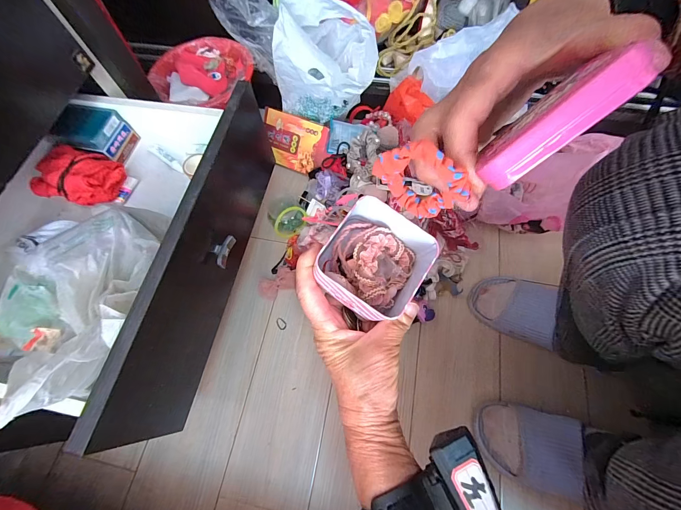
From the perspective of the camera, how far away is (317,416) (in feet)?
1.55

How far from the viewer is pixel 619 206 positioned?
0.567 feet

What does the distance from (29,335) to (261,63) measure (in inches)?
22.06

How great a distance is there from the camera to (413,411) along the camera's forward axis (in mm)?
474

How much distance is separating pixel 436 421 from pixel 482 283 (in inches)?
9.35

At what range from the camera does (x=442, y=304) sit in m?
0.54

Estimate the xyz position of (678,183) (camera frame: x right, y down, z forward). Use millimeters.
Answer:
(169, -36, 152)

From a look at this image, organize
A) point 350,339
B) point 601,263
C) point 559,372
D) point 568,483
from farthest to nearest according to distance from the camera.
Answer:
point 559,372 > point 568,483 > point 350,339 > point 601,263

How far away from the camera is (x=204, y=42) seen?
60.9 cm

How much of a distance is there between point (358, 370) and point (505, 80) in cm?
20.9

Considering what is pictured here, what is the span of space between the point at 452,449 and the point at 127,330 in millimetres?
282

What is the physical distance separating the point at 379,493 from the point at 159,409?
0.39m

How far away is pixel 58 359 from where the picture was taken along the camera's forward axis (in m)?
0.23

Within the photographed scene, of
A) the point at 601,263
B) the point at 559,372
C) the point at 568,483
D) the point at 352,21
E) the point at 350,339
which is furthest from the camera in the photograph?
the point at 352,21

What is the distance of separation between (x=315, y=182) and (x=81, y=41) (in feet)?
1.22

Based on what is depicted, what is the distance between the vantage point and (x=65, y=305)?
0.29 m

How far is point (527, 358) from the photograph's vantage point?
0.48m

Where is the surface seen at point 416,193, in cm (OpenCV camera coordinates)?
(5.2, -4.2, 20.7)

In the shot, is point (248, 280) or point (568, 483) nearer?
point (568, 483)

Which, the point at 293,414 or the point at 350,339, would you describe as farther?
the point at 293,414

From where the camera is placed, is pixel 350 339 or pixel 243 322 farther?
pixel 243 322

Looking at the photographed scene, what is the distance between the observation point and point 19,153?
0.46m

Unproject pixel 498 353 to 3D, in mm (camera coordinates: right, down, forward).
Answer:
(259, 162, 498)
